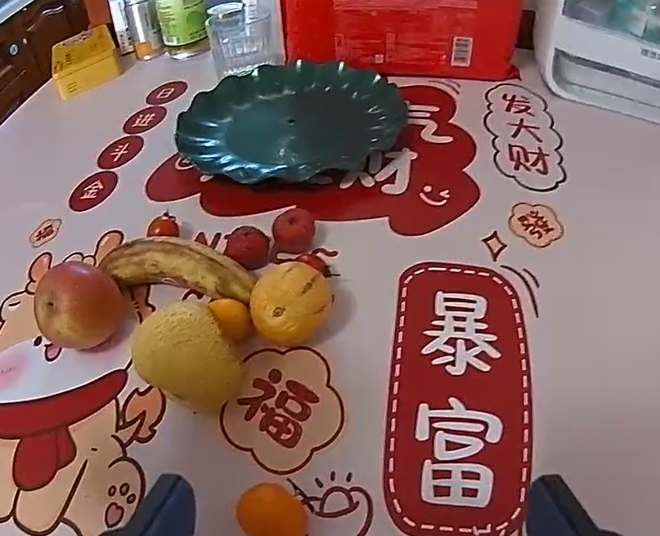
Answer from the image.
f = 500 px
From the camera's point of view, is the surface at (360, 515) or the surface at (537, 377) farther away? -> I think the surface at (537, 377).
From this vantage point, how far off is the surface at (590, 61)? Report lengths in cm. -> The camera is 50.7 cm from the surface at (590, 61).
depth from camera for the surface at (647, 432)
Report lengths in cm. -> 27.6 cm or so.
